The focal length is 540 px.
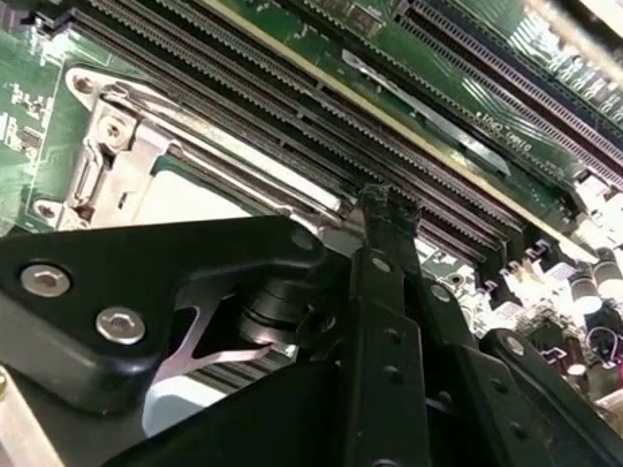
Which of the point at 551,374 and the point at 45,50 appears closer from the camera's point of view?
the point at 551,374

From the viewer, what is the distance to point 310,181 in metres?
0.16

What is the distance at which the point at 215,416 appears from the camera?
0.226ft

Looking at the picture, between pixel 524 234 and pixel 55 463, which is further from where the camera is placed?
pixel 524 234

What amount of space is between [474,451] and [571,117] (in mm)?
82

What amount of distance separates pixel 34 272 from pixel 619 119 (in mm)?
132

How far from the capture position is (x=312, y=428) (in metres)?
0.07

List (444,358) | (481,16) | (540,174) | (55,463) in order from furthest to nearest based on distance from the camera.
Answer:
(540,174)
(481,16)
(444,358)
(55,463)

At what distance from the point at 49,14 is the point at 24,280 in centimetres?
8.0

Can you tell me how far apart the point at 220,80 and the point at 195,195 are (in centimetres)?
3.6

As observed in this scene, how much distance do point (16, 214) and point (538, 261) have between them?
0.564ft

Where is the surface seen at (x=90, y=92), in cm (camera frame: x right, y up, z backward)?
(-6.0, 3.8, -15.0)

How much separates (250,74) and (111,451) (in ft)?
0.32

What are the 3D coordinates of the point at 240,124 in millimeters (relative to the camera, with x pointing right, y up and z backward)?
(-19, 29, -147)

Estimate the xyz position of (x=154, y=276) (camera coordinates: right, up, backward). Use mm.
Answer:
(-25, -7, -85)

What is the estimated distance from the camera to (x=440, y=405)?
0.291 ft

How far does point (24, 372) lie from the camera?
2.83 inches

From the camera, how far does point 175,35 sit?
0.439ft

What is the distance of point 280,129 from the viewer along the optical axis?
146mm

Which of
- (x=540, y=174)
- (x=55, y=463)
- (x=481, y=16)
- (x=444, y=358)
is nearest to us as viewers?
(x=55, y=463)

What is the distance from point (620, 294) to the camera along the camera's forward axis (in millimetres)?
156

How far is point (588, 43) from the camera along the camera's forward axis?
12.0 cm

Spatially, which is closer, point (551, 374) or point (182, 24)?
point (551, 374)
